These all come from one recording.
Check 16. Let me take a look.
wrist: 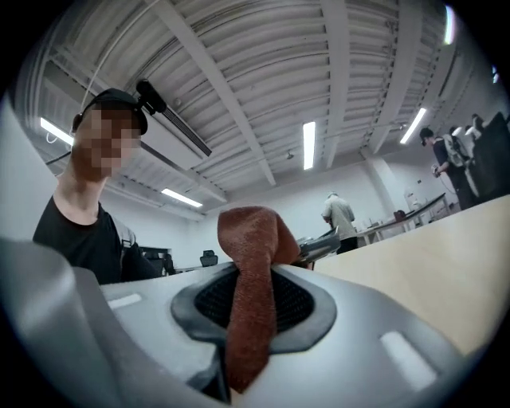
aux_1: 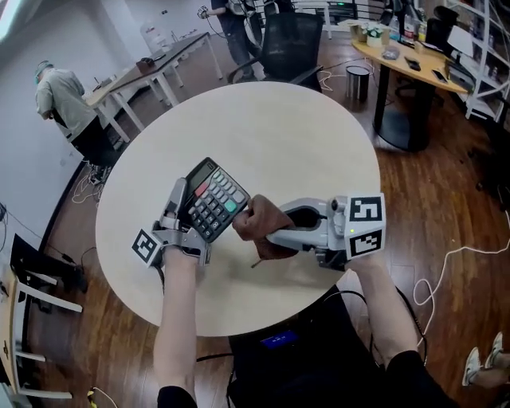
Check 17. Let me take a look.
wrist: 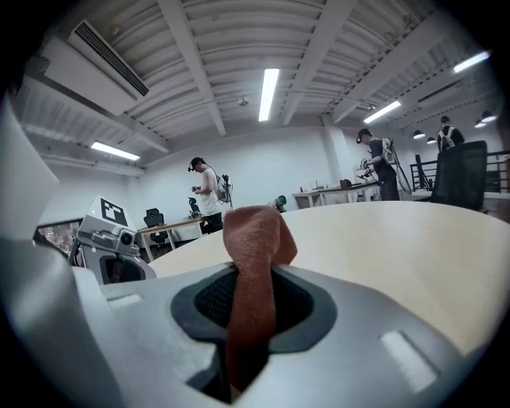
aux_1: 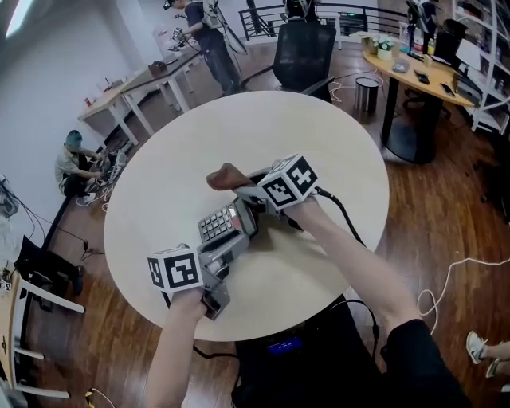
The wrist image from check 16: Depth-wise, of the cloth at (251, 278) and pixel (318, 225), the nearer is the cloth at (251, 278).
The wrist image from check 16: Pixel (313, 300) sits 0.06 m from the camera.
